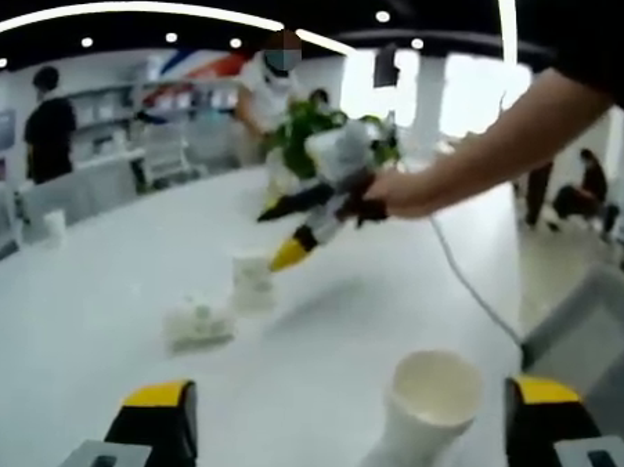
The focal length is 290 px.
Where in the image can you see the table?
(62, 333)

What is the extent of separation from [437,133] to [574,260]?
334.0 cm

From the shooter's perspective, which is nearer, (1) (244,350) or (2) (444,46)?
(1) (244,350)

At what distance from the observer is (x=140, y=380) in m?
0.280

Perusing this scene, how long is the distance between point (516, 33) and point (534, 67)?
1.044 m

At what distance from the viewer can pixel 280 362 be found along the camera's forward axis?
32.8cm

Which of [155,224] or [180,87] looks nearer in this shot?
[155,224]

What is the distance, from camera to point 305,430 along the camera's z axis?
24.2 cm

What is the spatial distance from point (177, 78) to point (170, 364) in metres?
5.355

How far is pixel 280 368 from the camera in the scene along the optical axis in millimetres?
318

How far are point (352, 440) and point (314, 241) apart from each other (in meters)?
0.221

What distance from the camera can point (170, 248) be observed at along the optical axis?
23.82 inches

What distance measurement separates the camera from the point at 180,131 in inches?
103.14

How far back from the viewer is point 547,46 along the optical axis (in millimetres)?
2555

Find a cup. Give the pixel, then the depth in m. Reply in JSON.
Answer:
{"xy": [429, 402], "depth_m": 0.171}

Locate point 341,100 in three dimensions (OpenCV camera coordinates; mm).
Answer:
(514, -2622, 5345)

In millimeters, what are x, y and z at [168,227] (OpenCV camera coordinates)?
(-382, -22, 716)

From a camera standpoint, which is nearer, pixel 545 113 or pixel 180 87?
pixel 545 113

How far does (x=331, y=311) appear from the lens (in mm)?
420
